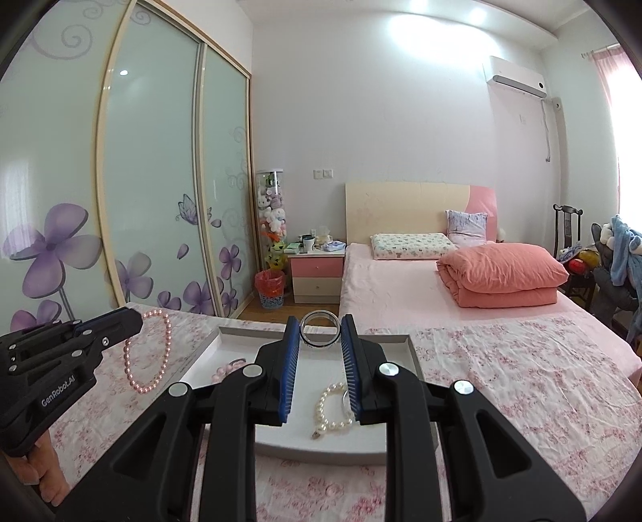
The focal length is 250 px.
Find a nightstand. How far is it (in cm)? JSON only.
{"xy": [317, 272], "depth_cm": 208.0}
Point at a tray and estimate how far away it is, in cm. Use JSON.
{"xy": [360, 445], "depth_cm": 21.4}
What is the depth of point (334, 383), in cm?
31.6
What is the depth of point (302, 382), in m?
0.319
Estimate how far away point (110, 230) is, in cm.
80.1
